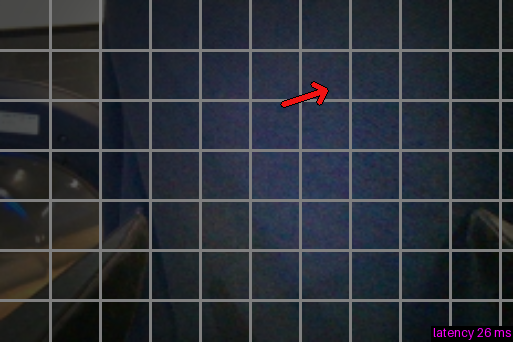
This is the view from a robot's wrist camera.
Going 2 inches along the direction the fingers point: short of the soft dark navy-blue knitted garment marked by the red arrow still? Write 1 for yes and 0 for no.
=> 0
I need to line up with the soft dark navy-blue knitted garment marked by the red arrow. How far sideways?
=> 0.3 inches to the right
